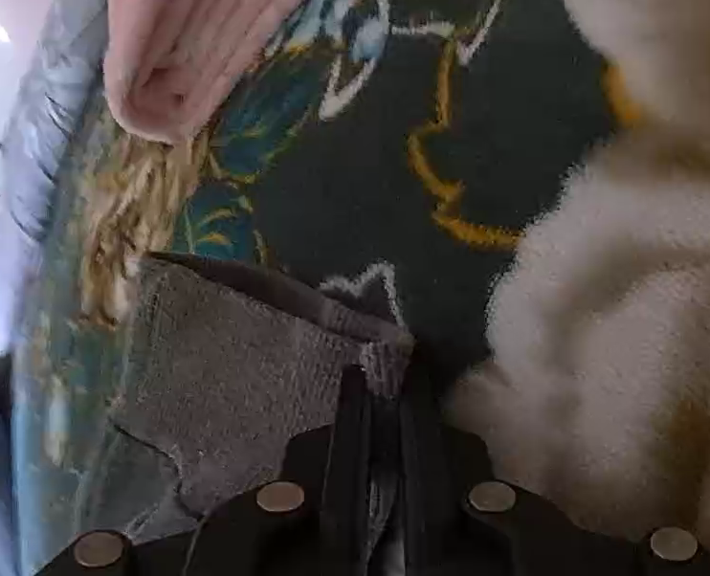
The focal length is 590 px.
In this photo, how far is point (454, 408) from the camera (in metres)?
0.114

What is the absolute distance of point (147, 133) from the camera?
9.95 inches

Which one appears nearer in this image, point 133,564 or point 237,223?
point 133,564

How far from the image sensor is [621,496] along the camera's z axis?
0.272ft

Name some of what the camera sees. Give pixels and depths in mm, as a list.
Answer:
- sweatshirt (252, 357): 146 mm
- dark floral bedspread (414, 89): 143 mm

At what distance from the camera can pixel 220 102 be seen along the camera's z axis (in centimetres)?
25.0

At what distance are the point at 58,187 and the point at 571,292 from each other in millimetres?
588

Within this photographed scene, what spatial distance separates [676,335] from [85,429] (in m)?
0.325

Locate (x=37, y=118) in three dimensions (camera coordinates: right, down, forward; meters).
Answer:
(-0.355, -0.179, 0.566)

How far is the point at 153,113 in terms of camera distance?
250mm

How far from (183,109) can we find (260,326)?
150mm

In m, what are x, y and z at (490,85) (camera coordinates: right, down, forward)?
(0.030, -0.044, 0.122)

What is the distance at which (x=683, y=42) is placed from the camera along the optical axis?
86 millimetres

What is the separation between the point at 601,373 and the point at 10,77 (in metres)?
1.904

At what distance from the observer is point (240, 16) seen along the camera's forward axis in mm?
218

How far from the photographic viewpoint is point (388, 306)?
0.134 meters

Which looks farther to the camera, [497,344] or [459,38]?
[459,38]

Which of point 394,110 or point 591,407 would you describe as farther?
point 394,110
